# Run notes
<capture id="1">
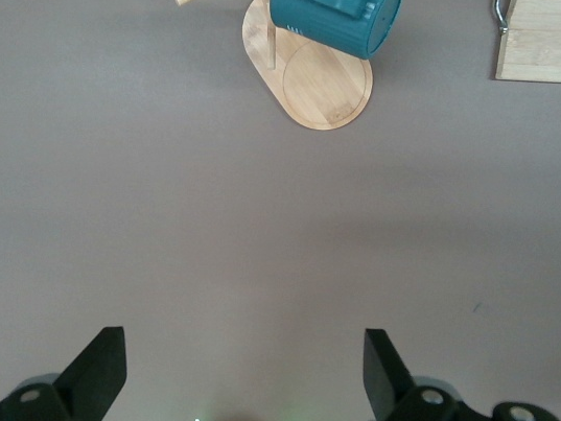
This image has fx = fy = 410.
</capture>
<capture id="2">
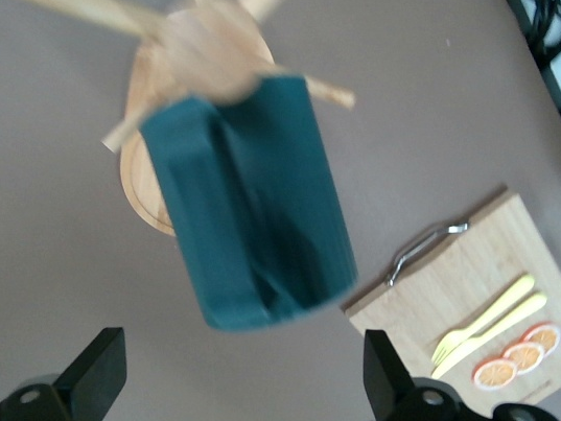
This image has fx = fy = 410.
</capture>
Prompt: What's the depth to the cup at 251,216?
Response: 14 centimetres

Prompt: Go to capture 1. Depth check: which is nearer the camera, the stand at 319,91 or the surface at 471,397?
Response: the stand at 319,91

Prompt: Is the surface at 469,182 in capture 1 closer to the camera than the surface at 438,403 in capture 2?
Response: no

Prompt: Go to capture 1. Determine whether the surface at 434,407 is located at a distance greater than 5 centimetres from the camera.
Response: yes

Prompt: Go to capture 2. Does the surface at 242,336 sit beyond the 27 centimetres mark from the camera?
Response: yes

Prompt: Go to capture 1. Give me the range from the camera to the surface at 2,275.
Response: 66 centimetres

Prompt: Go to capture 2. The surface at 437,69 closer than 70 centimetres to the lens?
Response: yes

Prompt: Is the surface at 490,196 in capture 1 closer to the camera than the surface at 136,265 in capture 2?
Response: no

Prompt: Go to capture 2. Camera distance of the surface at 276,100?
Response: 15 centimetres

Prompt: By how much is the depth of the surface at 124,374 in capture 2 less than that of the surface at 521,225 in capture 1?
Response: 49 centimetres

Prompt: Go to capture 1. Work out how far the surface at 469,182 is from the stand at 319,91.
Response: 27 centimetres

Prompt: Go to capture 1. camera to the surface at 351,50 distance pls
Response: 36 centimetres

